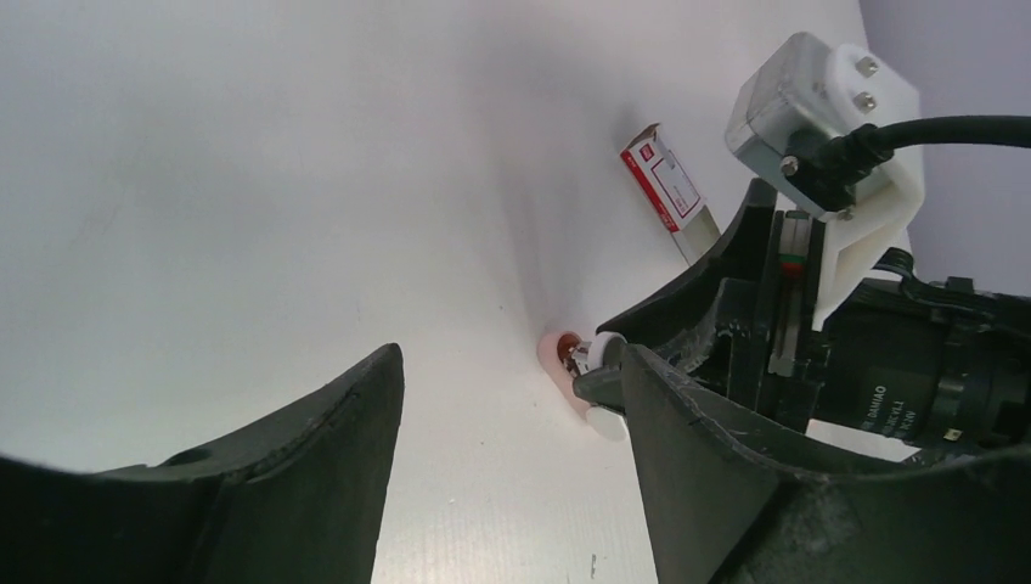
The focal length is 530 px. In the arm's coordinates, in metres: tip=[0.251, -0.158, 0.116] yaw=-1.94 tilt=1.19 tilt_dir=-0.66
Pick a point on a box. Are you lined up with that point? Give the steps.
Box: pixel (649, 158)
Going straight down, the gripper lands at: (376, 379)
Gap right in the image ≈ 0.176 m
Gap up in the image ≈ 0.150 m
Image right, in the arm's axes = (cos(yaw), sin(yaw)) = (cos(-1.94), sin(-1.94)) = (-0.361, -0.933)
Image up, in the arm's axes = (-sin(yaw), cos(yaw)) = (0.933, -0.361)
Move = gap right × image right + gap up × image up = 0.176 × (-0.361, -0.933) + 0.150 × (0.933, -0.361) = (0.076, -0.218) m
Target = tip + move = (0.251, -0.158) + (0.076, -0.218) = (0.327, -0.376) m
Distance to move = √(0.076² + (-0.218)²) = 0.231 m
Lined up (within 0.02 m)? 0.231 ≥ 0.02, so no
